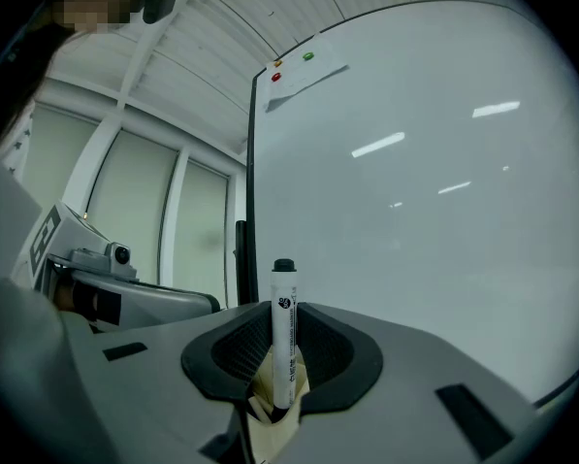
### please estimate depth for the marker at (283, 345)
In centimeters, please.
9.5 centimeters

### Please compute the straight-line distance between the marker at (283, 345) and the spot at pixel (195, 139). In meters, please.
2.146 meters

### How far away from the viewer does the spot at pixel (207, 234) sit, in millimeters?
1750 millimeters

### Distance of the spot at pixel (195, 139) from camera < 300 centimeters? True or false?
true

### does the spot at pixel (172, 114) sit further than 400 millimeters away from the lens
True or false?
true

